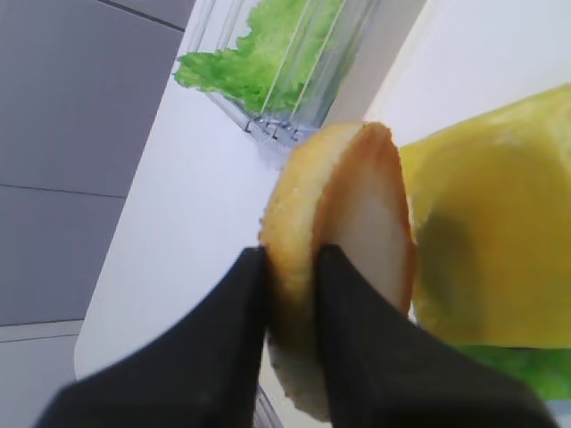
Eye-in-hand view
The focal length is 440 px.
farther from camera: the surface at x=144, y=90 or the cheese at x=487, y=241? Reply in plain English.
The surface at x=144, y=90.

Is the surface at x=37, y=26 nearer to the camera than the surface at x=534, y=63, or the other way round? Reply in plain English.
The surface at x=534, y=63, I think.

Of the surface at x=259, y=257 and the surface at x=28, y=240, which sits deeper in the scene? Reply in plain English.
The surface at x=28, y=240 sits farther back.

Compute the depth of the surface at x=274, y=313 in camera coordinates. Reply in plain English.
I'd say 113 mm.

